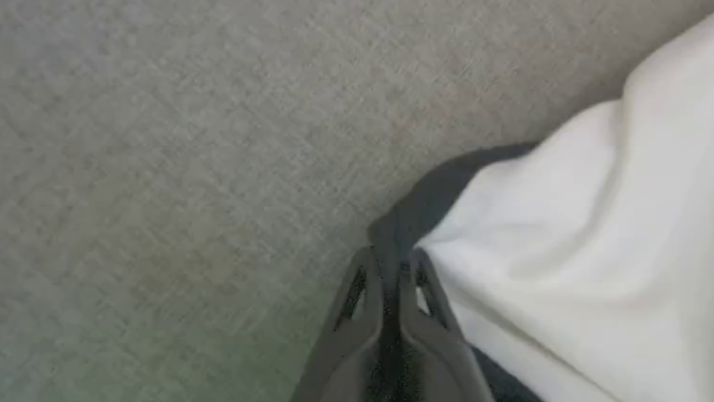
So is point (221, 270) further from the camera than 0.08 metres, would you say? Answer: Yes.
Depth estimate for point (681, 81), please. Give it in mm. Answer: Approximately 171 millimetres.
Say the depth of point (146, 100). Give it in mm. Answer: It's about 124 millimetres away.
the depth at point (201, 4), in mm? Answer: I'd say 136 millimetres.
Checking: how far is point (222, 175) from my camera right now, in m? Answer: Somewhere near 0.125 metres.
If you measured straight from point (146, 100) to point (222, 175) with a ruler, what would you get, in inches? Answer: That's roughly 1.1 inches.
